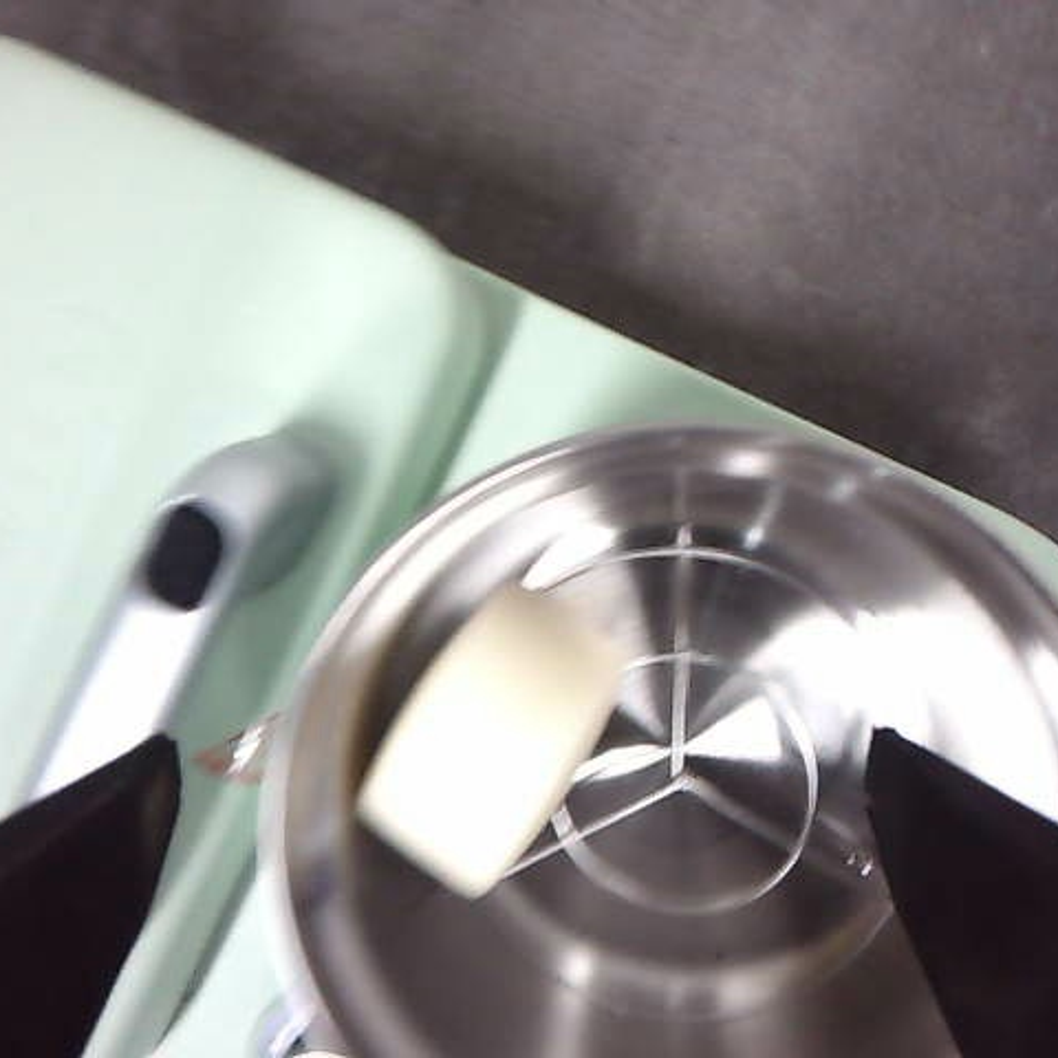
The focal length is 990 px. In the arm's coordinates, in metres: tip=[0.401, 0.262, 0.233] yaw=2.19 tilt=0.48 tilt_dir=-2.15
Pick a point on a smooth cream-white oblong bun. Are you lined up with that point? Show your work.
Smooth cream-white oblong bun: pixel (488, 739)
Where the gripper would land: (592, 705)
Error right in the image ≈ -0.019 m
Error up in the image ≈ -0.006 m
Image right, in the arm's axes = (cos(yaw), sin(yaw)) = (cos(2.19), sin(2.19)) = (-0.580, 0.814)
Image up, in the arm's axes = (-sin(yaw), cos(yaw)) = (-0.814, -0.580)
Move = error right * image right + error up * image up = -0.019 * (-0.580, 0.814) + (-0.006) * (-0.814, -0.580) = (0.016, -0.012) m
New position = tip + move = (0.401, 0.262) + (0.016, -0.012) = (0.417, 0.250) m
Distance to move = sqrt(0.016^2 + (-0.012)^2) = 0.02000 m
Lined up (within 0.02 m)? 0.02000 >= 0.02, so no
